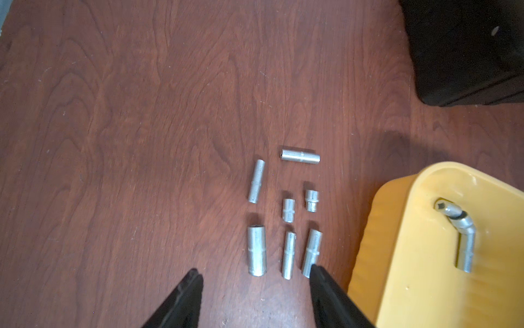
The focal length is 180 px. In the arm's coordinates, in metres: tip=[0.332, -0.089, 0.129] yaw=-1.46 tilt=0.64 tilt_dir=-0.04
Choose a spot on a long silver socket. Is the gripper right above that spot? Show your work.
Long silver socket: at (315, 235)
Going straight down, the gripper lands at: (248, 234)
Offset right in the image: about 0.075 m
Offset up in the image: about -0.003 m
Image right, in the arm's axes = (cos(yaw), sin(yaw)) = (cos(-1.46), sin(-1.46)) = (0.111, -0.994)
Image up, in the arm's axes = (-sin(yaw), cos(yaw)) = (0.994, 0.111)
Move = offset right * image right + offset up * image up = 0.075 * (0.111, -0.994) + (-0.003) * (0.994, 0.111) = (0.005, -0.075) m
Goal = tip + move = (0.332, -0.089) + (0.005, -0.075) = (0.337, -0.164) m
Length of the move = sqrt(0.005^2 + (-0.075)^2) = 0.075 m
Lined up (within 0.02 m)? 0.075 >= 0.02, so no
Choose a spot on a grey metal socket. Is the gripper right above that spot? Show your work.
Grey metal socket: at (259, 166)
Going straight down, the gripper lands at: (248, 234)
Offset right in the image: about 0.013 m
Offset up in the image: about 0.070 m
Image right, in the arm's axes = (cos(yaw), sin(yaw)) = (cos(-1.46), sin(-1.46)) = (0.111, -0.994)
Image up, in the arm's axes = (-sin(yaw), cos(yaw)) = (0.994, 0.111)
Move = offset right * image right + offset up * image up = 0.013 * (0.111, -0.994) + 0.070 * (0.994, 0.111) = (0.071, -0.005) m
Goal = tip + move = (0.332, -0.089) + (0.071, -0.005) = (0.403, -0.094) m
Length of the move = sqrt(0.071^2 + (-0.005)^2) = 0.071 m
Lined up (within 0.02 m)? 0.071 >= 0.02, so no
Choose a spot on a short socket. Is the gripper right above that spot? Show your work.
Short socket: at (312, 195)
Going straight down, the gripper lands at: (248, 234)
Offset right in the image: about 0.073 m
Offset up in the image: about 0.038 m
Image right, in the arm's axes = (cos(yaw), sin(yaw)) = (cos(-1.46), sin(-1.46)) = (0.111, -0.994)
Image up, in the arm's axes = (-sin(yaw), cos(yaw)) = (0.994, 0.111)
Move = offset right * image right + offset up * image up = 0.073 * (0.111, -0.994) + 0.038 * (0.994, 0.111) = (0.046, -0.068) m
Goal = tip + move = (0.332, -0.089) + (0.046, -0.068) = (0.378, -0.157) m
Length of the move = sqrt(0.046^2 + (-0.068)^2) = 0.082 m
Lined up (within 0.02 m)? 0.082 >= 0.02, so no
